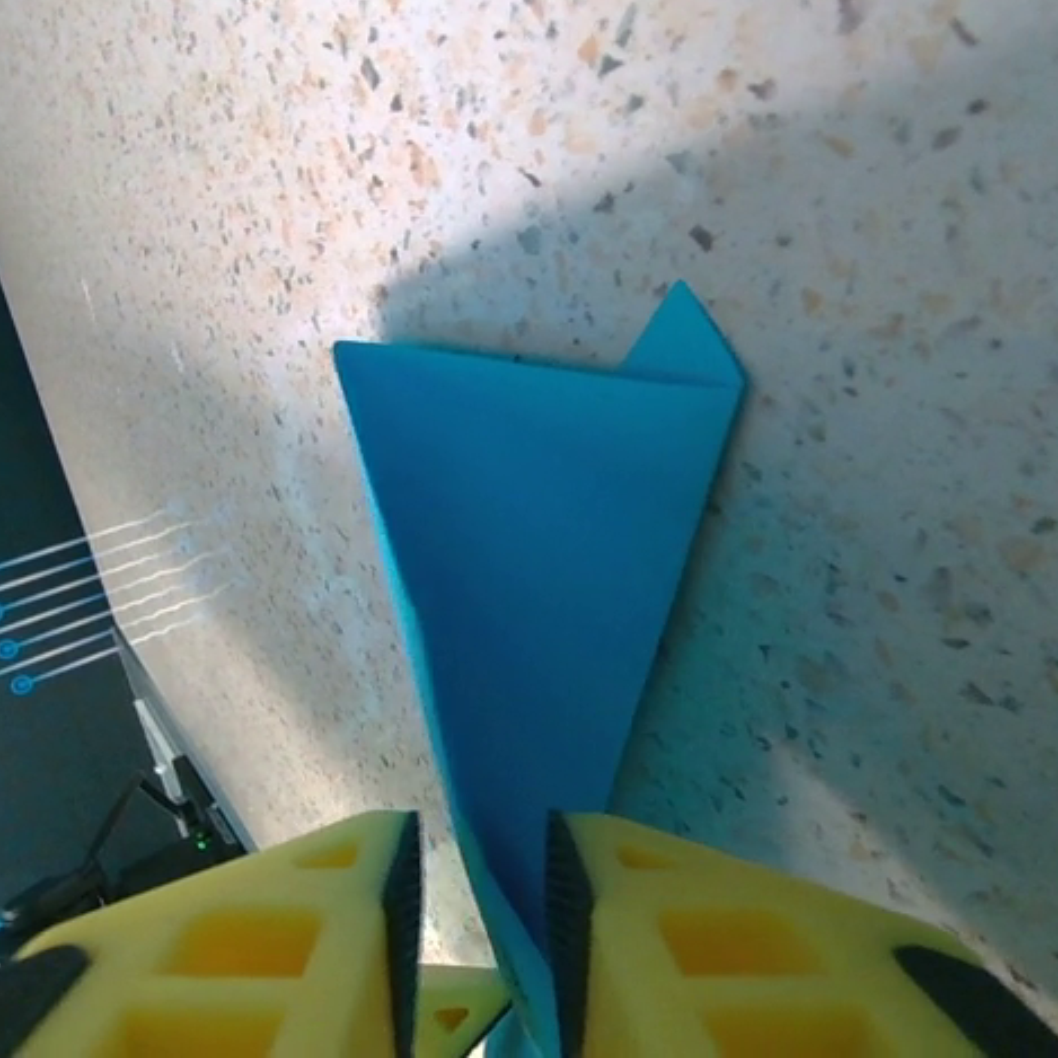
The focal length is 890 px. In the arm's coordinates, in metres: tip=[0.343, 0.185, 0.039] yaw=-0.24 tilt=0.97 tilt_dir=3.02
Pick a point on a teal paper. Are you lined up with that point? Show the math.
Teal paper: pixel (538, 492)
Where the gripper would land if lowered straight down: (706, 722)
Gap right in the image ≈ -0.027 m
Gap up in the image ≈ 0.021 m
Image right, in the arm's axes = (cos(yaw), sin(yaw)) = (cos(-0.24), sin(-0.24)) = (0.971, -0.238)
Image up, in the arm's axes = (-sin(yaw), cos(yaw)) = (0.238, 0.971)
Move = gap right * image right + gap up * image up = -0.027 * (0.971, -0.238) + 0.021 * (0.238, 0.971) = (-0.021, 0.027) m
New position = tip + move = (0.343, 0.185) + (-0.021, 0.027) = (0.322, 0.212) m
Distance to move = sqrt((-0.021)^2 + 0.027^2) = 0.034 m
Lined up (within 0.02 m)? 0.034 >= 0.02, so no
